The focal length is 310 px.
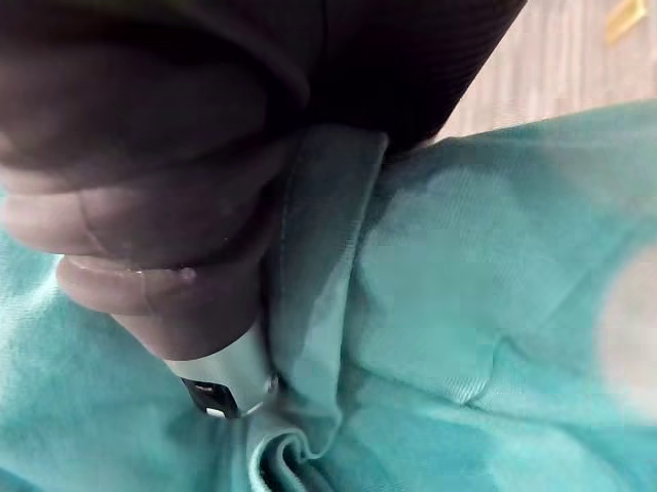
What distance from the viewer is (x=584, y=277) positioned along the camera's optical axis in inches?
3.60

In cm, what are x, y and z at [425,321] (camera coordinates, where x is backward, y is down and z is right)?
(-9.0, 1.8, 3.0)

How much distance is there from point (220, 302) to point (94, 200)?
3.2 cm

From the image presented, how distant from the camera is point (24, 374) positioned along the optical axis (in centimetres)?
7.6

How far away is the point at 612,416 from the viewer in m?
0.092

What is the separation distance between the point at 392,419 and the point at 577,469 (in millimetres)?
59

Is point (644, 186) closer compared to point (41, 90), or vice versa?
point (41, 90)

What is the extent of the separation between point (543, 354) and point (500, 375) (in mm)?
15

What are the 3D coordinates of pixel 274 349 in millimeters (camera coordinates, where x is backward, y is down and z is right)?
(-86, 25, -13)

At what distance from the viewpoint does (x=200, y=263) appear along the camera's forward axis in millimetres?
67

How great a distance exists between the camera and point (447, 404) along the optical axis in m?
0.094

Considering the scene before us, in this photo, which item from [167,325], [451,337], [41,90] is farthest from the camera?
[451,337]

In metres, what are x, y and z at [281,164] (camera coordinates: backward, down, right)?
(-0.068, -0.021, -0.008)

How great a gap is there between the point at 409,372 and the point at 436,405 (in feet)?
0.049

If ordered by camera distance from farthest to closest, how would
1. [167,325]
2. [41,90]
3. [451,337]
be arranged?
[451,337] > [167,325] > [41,90]

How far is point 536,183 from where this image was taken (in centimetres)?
9.1

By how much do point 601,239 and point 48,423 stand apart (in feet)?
0.521

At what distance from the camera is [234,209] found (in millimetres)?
63

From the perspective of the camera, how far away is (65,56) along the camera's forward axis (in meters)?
0.038

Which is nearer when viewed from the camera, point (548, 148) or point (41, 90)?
point (41, 90)

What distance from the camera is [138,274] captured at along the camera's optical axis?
2.61 inches

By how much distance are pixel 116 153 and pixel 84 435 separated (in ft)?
0.252
